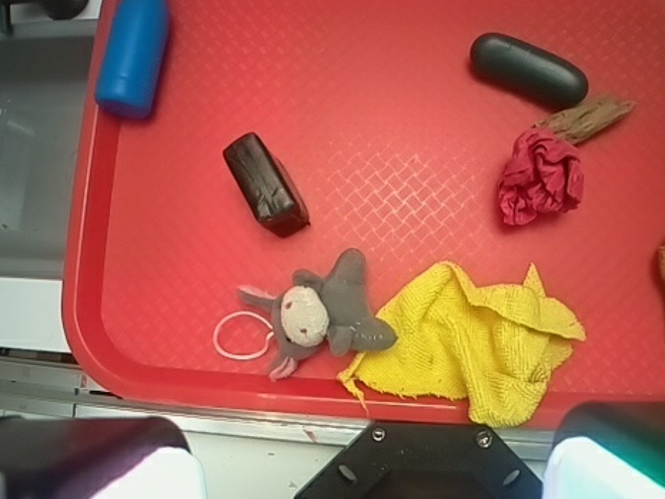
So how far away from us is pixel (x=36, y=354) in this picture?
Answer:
about 299 mm
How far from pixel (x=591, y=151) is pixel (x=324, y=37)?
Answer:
about 188 mm
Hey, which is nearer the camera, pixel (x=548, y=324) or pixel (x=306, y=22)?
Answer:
pixel (x=548, y=324)
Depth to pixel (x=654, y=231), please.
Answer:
about 281 mm
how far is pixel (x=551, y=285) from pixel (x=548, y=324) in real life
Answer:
about 30 mm
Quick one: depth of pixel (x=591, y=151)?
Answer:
about 291 mm
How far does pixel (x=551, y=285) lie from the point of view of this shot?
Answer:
about 280 mm
